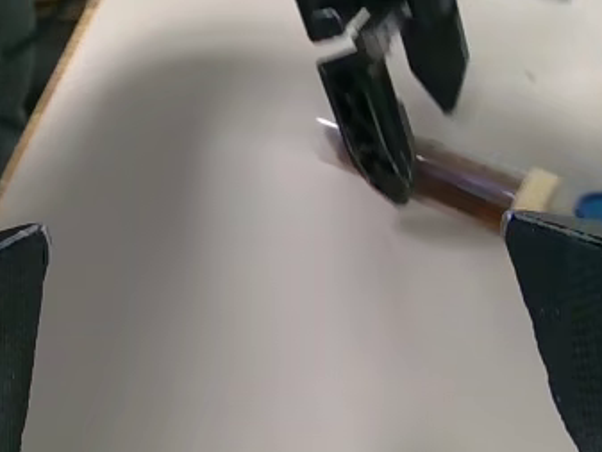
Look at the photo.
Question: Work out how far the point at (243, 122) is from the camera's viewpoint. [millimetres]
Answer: About 370 millimetres.

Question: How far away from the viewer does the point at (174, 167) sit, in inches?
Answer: About 13.2 inches.

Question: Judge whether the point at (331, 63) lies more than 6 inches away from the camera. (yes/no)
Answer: Yes.

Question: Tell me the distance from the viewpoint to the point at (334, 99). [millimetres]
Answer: About 281 millimetres.

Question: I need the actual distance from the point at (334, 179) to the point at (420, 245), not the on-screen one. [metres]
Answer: About 0.054 metres.

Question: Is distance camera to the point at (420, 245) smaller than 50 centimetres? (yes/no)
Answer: Yes.

